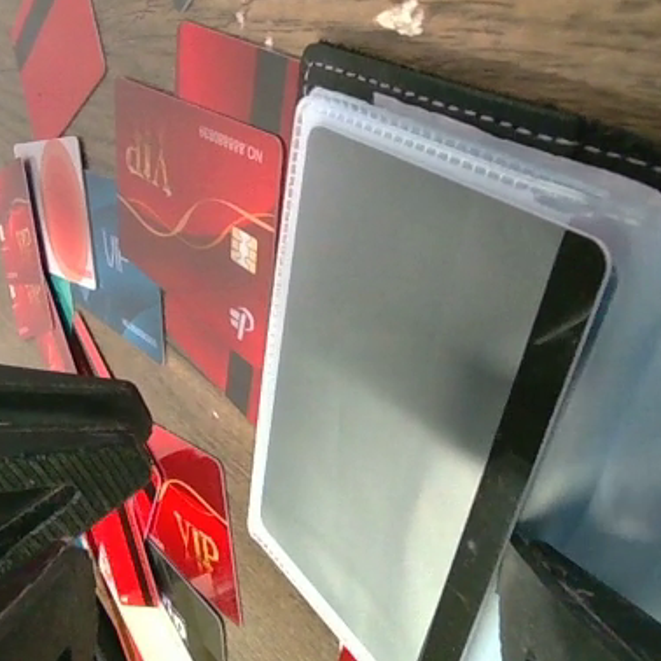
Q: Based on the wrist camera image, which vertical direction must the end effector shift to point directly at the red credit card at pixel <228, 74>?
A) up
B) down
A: A
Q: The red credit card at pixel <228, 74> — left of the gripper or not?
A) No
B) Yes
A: B
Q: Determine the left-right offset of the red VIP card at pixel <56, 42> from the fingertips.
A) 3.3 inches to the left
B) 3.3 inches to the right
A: A
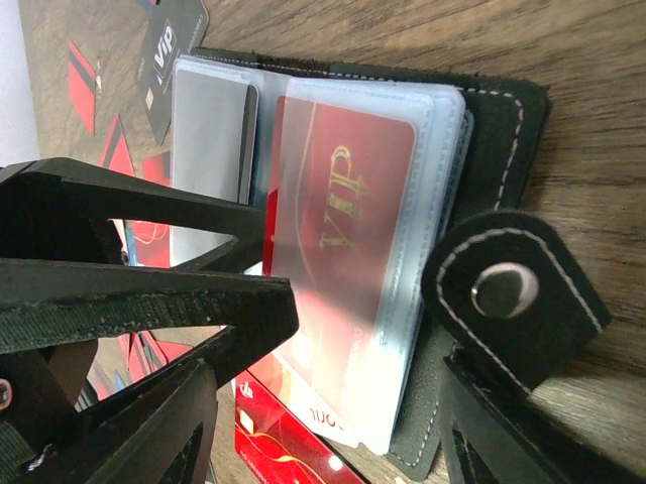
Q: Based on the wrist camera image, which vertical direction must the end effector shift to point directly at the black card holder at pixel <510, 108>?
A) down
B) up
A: B
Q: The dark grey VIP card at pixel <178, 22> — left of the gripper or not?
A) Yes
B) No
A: A
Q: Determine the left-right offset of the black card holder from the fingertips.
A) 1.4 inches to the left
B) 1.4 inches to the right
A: B
